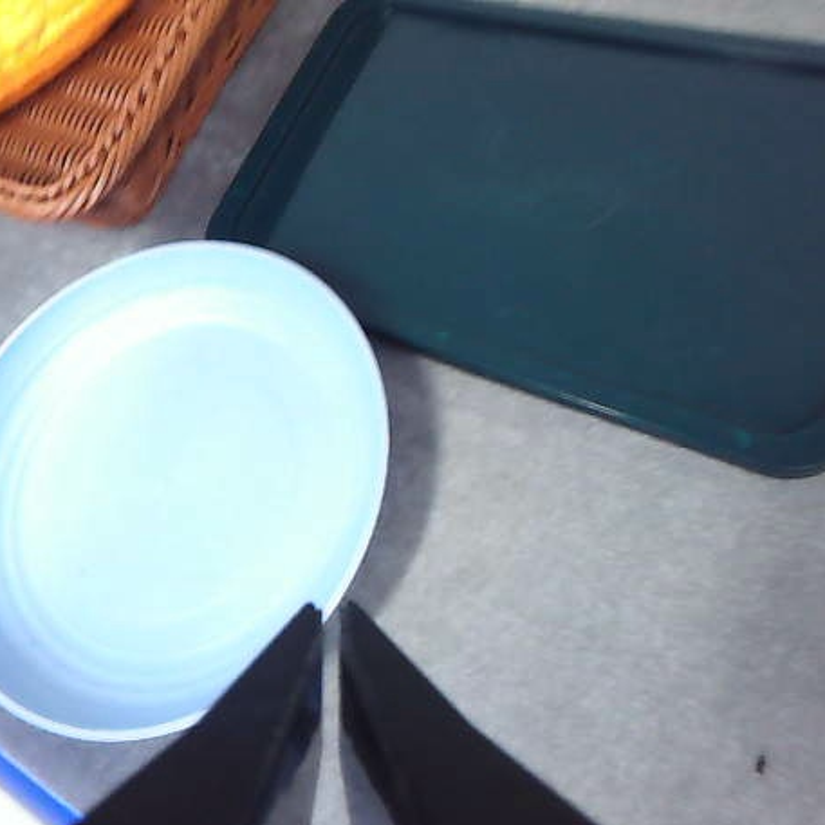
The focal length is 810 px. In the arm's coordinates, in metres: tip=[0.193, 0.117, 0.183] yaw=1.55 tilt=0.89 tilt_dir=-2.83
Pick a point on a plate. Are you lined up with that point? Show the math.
Plate: at (159, 490)
Where the gripper would land if lowered straight down: (517, 734)
Gap right in the picture ≈ -0.134 m
Gap up in the picture ≈ 0.097 m
Picture right, in the arm's axes = (cos(yaw), sin(yaw)) = (cos(1.55), sin(1.55)) = (0.021, 1.000)
Picture up, in the arm's axes = (-sin(yaw), cos(yaw)) = (-1.000, 0.021)
Move = gap right * picture right + gap up * picture up = -0.134 * (0.021, 1.000) + 0.097 * (-1.000, 0.021) = (-0.100, -0.132) m
Target = tip + move = (0.193, 0.117) + (-0.100, -0.132) = (0.093, -0.015) m
Distance to move = sqrt((-0.100)^2 + (-0.132)^2) = 0.166 m
Lined up (within 0.02 m)? 0.166 >= 0.02, so no
